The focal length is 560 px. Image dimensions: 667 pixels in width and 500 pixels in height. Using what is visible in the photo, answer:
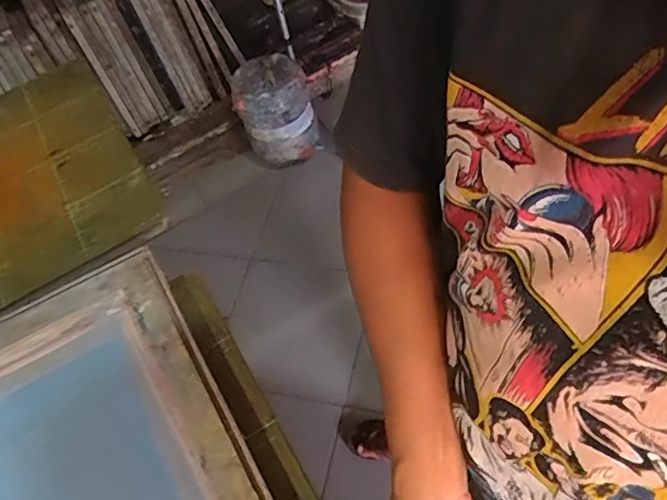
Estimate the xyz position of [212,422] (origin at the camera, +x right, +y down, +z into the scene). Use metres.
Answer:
(-0.105, 0.149, 0.484)

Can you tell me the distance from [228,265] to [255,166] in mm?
350

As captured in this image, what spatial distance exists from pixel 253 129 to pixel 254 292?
0.502 meters

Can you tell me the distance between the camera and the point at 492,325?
1.078 feet

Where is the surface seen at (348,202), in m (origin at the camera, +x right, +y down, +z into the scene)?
(0.011, -0.036, 0.424)

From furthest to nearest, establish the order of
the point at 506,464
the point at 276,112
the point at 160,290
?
the point at 276,112 > the point at 160,290 > the point at 506,464

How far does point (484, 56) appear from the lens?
0.849ft

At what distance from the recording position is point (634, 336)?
0.258 metres

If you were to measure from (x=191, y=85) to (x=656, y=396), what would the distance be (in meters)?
1.799

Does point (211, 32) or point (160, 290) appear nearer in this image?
point (160, 290)

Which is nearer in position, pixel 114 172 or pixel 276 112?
pixel 114 172

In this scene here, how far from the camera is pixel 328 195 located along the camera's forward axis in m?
1.835

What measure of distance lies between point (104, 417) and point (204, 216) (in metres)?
1.313

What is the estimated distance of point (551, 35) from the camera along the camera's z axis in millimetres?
227

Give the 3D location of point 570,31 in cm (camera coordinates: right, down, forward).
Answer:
(9.3, -8.5, 22.0)

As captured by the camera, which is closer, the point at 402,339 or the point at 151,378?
the point at 402,339

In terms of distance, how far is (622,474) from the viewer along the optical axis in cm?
29.6

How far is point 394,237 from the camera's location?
1.352 feet

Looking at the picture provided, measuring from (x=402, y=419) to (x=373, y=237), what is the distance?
0.439ft

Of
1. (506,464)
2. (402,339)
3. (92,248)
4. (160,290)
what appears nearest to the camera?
(506,464)

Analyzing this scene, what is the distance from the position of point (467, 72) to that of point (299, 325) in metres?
1.477

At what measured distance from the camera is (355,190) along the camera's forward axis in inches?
16.51

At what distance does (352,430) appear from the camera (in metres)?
1.345
